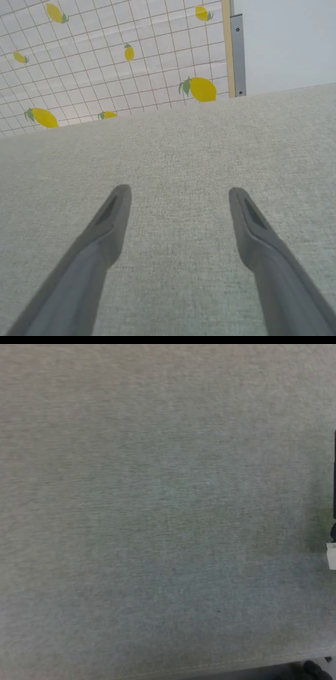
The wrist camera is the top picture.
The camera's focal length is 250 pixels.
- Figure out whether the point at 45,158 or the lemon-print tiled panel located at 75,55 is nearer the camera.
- The point at 45,158.
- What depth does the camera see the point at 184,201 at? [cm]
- 16.8 cm.
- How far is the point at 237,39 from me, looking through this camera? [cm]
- 77.8 cm.
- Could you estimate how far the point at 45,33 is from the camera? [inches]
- 29.2 in.
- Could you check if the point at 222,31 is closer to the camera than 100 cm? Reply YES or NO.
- YES.
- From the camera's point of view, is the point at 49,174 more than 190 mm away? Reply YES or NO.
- YES.
